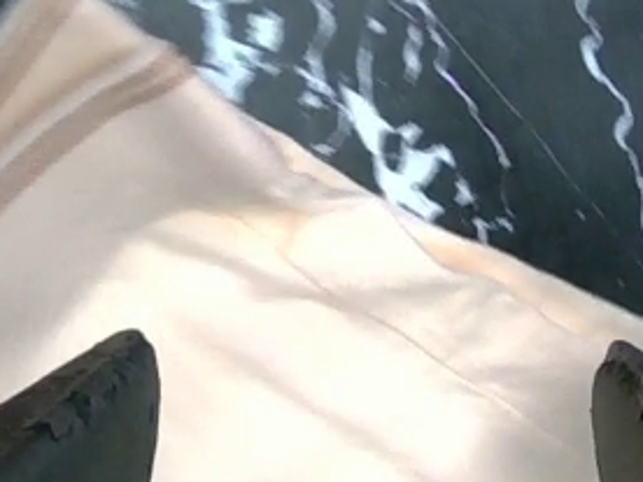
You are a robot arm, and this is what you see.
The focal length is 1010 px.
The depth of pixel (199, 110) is 0.21 m.
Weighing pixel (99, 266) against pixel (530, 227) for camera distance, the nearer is pixel (99, 266).
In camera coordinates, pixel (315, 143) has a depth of 0.23 m.
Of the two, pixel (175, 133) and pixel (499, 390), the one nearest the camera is pixel (175, 133).
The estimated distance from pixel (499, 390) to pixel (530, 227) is 0.04 m.
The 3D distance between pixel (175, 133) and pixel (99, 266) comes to 0.03 m.
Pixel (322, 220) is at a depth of 0.23 m.
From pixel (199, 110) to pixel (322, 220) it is 0.04 m.
